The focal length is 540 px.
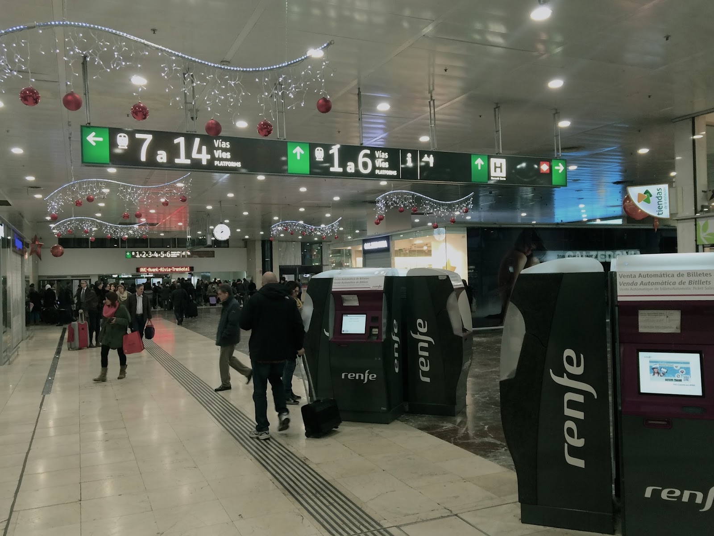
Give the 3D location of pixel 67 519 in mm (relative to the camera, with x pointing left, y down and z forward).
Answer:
(1930, 1674, 3605)

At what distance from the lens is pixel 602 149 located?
1262 centimetres

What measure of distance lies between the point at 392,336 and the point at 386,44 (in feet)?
11.2

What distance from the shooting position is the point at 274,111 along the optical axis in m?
8.80

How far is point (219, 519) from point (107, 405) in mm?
4121

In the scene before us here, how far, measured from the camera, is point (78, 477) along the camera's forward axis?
14.4ft

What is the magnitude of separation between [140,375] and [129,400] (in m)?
1.93

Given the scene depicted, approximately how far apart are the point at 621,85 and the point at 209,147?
243 inches

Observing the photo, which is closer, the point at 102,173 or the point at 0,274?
the point at 0,274

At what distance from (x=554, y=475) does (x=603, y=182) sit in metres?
15.9

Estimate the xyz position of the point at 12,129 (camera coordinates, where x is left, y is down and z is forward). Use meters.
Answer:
(5.93, -2.38, 9.31)

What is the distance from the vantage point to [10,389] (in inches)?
320

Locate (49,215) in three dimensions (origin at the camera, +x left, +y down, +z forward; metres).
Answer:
(11.14, -1.90, 19.61)

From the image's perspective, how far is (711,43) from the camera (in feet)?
22.0

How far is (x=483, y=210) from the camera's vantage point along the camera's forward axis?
2278cm

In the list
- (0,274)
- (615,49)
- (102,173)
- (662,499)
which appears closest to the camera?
(662,499)

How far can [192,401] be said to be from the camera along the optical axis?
23.1 feet

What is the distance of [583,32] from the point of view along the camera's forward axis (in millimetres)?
6301

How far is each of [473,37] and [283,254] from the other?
30956mm

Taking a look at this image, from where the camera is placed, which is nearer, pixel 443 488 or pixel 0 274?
pixel 443 488

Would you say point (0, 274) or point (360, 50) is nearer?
point (360, 50)

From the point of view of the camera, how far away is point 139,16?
5500mm

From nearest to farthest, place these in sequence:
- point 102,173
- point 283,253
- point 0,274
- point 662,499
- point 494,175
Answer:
point 662,499
point 494,175
point 0,274
point 102,173
point 283,253
